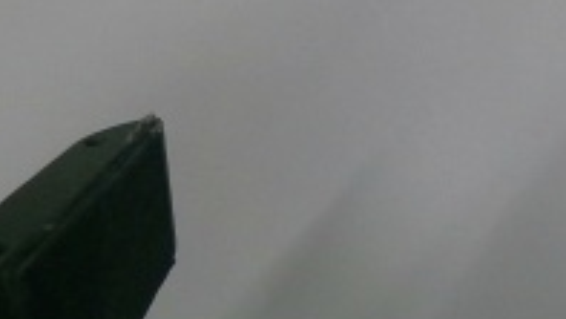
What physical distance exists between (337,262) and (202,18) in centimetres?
7.6

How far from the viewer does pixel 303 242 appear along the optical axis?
135 millimetres

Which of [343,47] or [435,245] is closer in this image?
[435,245]

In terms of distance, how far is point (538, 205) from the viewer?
12.4cm

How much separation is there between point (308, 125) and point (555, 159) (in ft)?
0.18

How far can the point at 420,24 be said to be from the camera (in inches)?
5.85

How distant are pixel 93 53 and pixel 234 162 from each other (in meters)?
0.05

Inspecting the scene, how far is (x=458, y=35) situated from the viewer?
0.475 feet

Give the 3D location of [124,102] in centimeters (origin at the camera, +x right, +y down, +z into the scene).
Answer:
(-3.9, -1.5, 16.2)

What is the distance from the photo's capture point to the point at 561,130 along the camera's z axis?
0.422ft

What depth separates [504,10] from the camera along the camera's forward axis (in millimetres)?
144

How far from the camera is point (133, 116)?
0.16m

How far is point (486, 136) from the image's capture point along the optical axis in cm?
13.3

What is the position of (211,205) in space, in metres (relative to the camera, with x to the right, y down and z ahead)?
(-0.015, 0.010, 0.144)

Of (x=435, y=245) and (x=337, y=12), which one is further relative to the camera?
(x=337, y=12)

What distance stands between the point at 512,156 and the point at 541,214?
1.4cm

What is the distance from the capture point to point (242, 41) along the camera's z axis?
0.16 m

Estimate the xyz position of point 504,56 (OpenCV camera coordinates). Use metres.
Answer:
(0.052, -0.024, 0.139)

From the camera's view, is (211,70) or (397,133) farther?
(211,70)

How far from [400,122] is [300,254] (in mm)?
37
